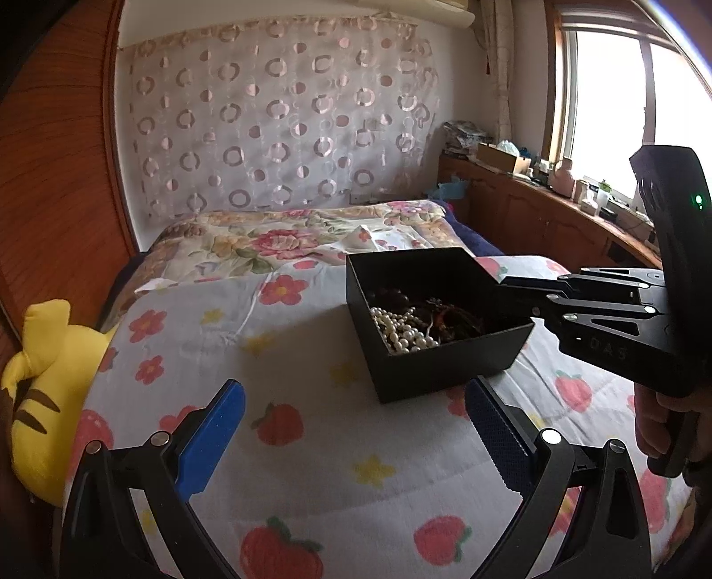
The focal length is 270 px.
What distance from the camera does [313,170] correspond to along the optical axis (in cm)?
180.0

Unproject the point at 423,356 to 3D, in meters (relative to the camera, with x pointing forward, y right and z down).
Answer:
(0.166, 0.043, 0.033)

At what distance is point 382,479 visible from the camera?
14.7cm

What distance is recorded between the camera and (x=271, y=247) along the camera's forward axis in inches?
38.47

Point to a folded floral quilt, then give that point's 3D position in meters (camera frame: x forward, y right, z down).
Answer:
(276, 245), at (0.982, -0.297, -0.215)

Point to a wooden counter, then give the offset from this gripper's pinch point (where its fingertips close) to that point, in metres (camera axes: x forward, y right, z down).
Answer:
(556,214), offset (0.965, 1.057, -0.500)

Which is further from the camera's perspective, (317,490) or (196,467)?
(317,490)

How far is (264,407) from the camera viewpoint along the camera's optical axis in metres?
0.19

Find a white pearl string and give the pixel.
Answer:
(403, 332)

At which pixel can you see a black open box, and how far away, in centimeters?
(445, 365), 17.9 centimeters

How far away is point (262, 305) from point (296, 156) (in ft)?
5.87

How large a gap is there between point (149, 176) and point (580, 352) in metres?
2.26

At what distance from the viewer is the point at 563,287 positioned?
5.39 inches

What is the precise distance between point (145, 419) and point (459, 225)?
1293mm

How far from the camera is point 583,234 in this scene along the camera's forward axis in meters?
0.96

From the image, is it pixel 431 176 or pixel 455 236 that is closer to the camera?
pixel 455 236

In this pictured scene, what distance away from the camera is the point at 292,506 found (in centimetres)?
12.9

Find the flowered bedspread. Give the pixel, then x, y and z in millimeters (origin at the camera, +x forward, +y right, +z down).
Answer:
(312, 468), at (152, -28, 106)

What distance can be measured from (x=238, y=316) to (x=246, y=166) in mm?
1795

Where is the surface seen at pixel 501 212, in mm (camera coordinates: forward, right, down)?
(1498, 930, -575)

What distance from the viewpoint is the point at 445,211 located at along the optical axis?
128.7cm

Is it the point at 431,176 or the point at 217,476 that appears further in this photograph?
the point at 431,176

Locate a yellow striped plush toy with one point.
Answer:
(40, 401)
